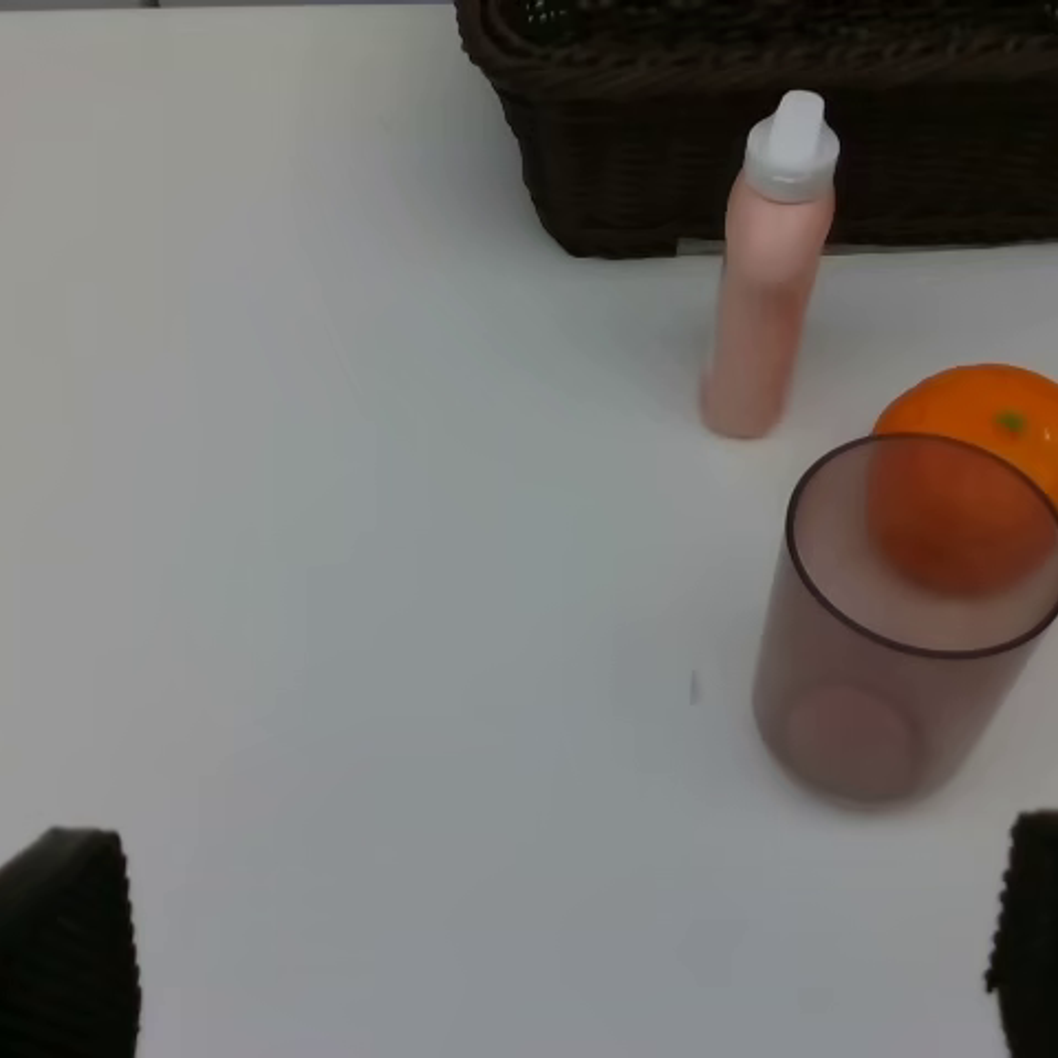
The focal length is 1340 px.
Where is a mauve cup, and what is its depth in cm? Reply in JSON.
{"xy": [924, 574], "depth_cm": 37.8}
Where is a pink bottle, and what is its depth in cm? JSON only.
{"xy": [783, 192], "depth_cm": 41.0}
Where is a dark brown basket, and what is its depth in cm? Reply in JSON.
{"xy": [988, 122], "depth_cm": 47.8}
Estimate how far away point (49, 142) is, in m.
0.579
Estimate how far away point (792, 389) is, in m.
0.502
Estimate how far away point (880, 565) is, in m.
0.382
